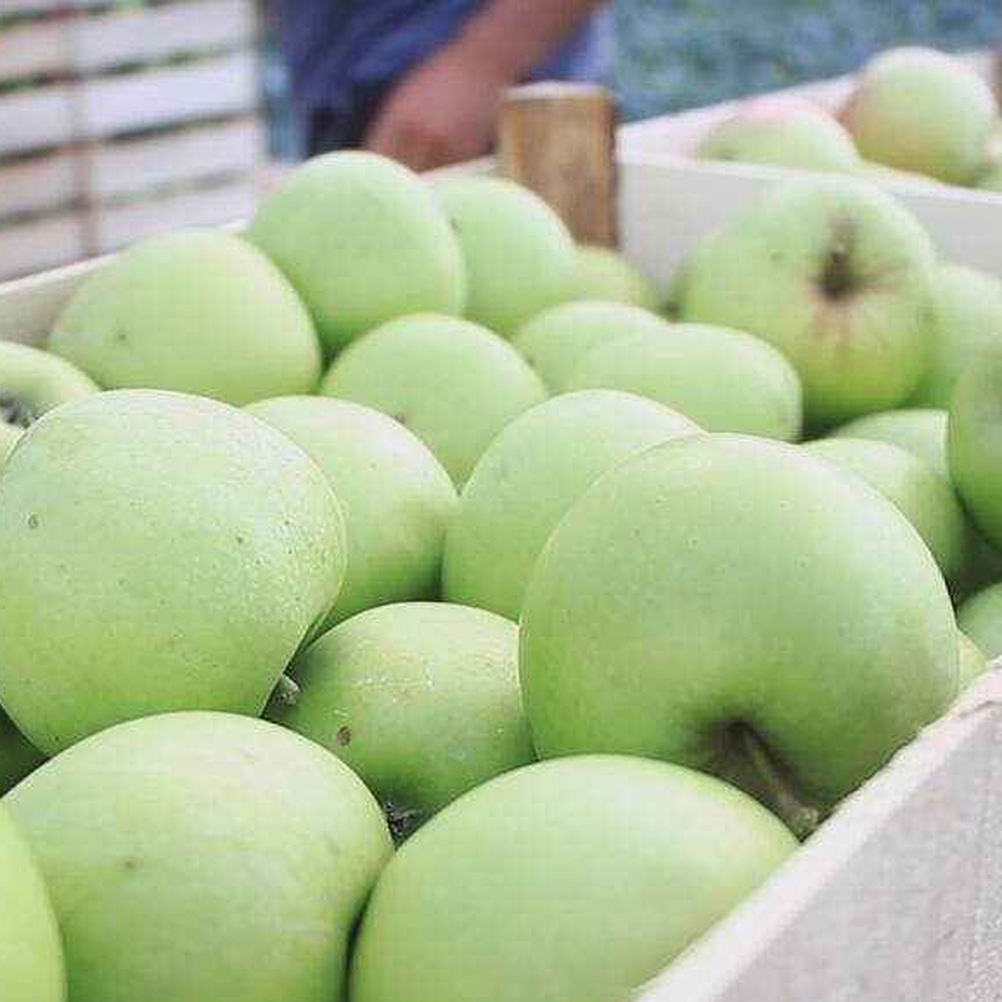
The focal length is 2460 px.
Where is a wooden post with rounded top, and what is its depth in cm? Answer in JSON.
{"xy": [565, 153], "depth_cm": 88.8}
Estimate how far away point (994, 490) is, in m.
0.649
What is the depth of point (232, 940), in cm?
50.8
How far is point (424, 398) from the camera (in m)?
0.712
